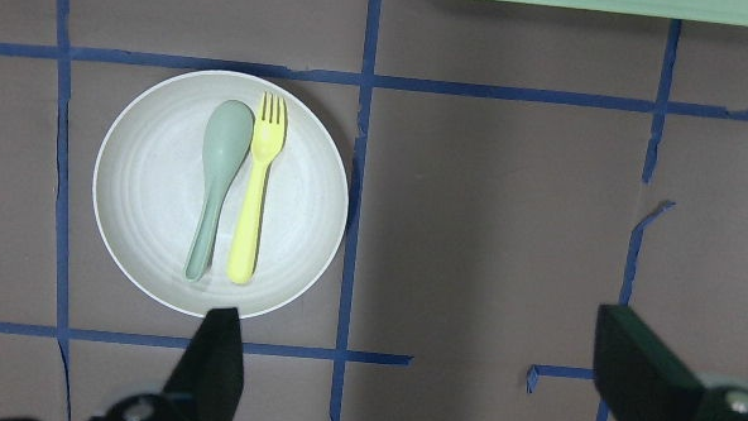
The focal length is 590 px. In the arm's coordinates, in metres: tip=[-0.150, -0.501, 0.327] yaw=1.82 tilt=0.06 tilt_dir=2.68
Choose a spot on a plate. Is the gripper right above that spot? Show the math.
Plate: at (148, 194)
Going straight down, the gripper lands at: (381, 161)
Gap right in the image ≈ -0.193 m
Gap up in the image ≈ -0.023 m
Image right, in the arm's axes = (cos(yaw), sin(yaw)) = (cos(1.82), sin(1.82)) = (-0.247, 0.969)
Image up, in the arm's axes = (-sin(yaw), cos(yaw)) = (-0.969, -0.247)
Move = gap right · image right + gap up · image up = -0.193 · (-0.247, 0.969) + (-0.023) · (-0.969, -0.247) = (0.070, -0.181) m
Goal = tip + move = (-0.150, -0.501) + (0.070, -0.181) = (-0.080, -0.682) m
Distance to move = √(0.070² + (-0.181)²) = 0.194 m
Lined up (within 0.02 m)? 0.194 ≥ 0.02, so no
